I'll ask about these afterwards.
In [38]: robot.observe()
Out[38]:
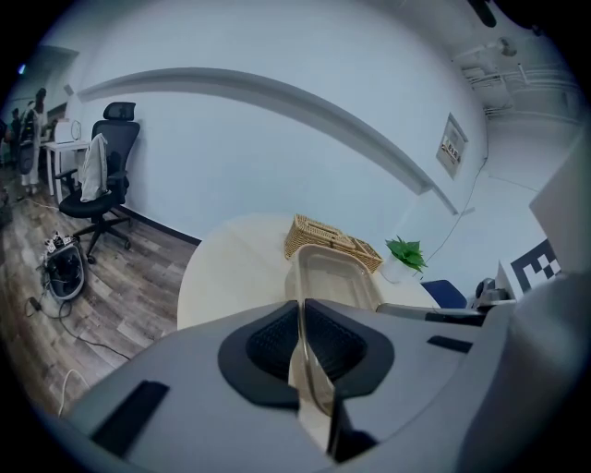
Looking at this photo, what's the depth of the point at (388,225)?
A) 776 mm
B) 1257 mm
B)
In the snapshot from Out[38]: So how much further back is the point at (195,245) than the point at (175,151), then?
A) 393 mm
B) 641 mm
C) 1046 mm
A)
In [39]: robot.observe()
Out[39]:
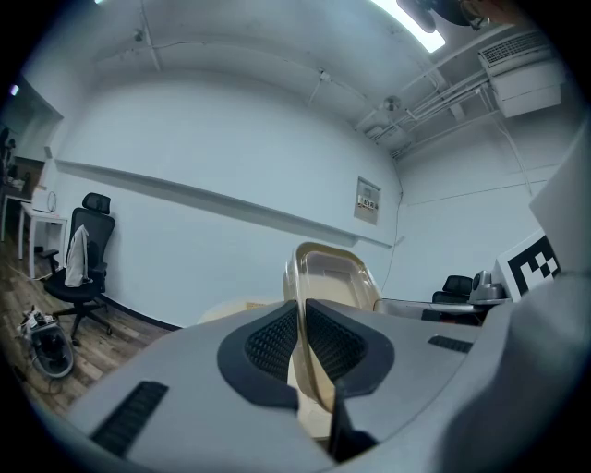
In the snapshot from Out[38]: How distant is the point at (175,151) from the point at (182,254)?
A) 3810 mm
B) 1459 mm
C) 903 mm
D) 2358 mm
C)
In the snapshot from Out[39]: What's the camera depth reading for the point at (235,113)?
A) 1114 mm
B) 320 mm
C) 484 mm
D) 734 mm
A)
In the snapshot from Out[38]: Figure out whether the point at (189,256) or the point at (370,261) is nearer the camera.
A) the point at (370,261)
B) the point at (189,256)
A)
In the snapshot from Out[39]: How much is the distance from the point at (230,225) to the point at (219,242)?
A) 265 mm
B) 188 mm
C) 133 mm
B)
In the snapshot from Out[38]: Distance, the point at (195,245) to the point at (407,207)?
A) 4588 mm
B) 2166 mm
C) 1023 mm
B)
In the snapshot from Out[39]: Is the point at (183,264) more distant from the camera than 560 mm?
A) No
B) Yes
B)
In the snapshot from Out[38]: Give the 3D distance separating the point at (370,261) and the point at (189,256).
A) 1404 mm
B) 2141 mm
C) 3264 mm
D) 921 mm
A)
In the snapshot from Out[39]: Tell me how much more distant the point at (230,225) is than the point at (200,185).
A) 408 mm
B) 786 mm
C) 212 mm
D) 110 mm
C)
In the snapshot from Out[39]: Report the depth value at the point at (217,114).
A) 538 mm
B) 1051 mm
B)
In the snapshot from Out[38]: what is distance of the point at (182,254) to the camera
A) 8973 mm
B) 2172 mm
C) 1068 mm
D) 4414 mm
C)
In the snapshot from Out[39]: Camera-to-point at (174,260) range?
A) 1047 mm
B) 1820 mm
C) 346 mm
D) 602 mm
A)
